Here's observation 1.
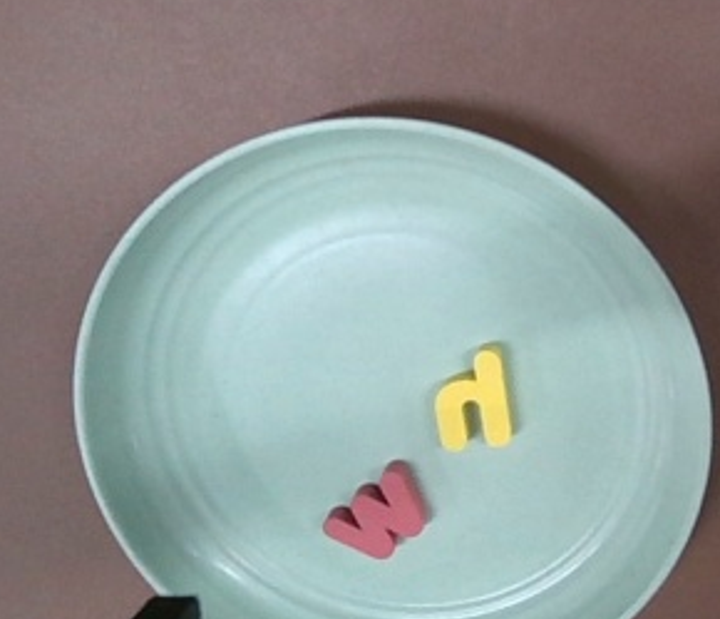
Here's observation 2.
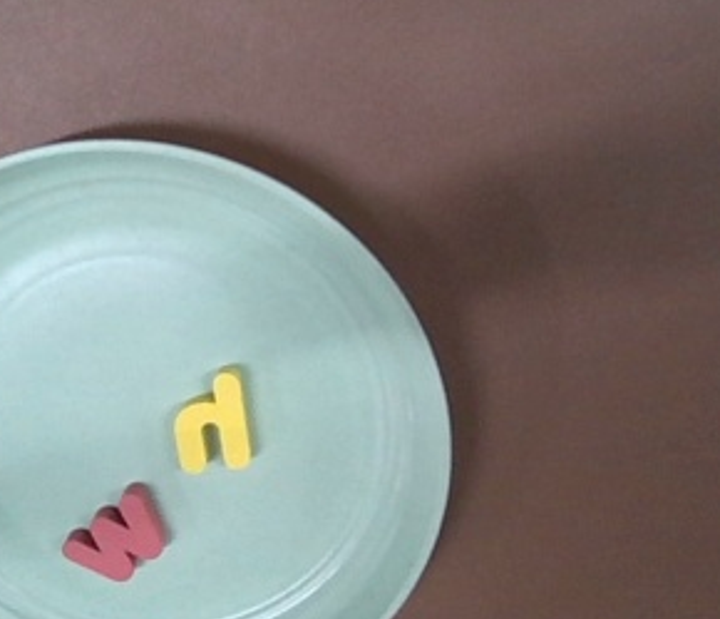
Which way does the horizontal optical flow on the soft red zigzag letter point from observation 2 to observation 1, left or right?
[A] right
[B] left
A
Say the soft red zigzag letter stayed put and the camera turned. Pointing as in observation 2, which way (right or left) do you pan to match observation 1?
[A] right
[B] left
B
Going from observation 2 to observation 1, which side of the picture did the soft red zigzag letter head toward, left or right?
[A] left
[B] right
B
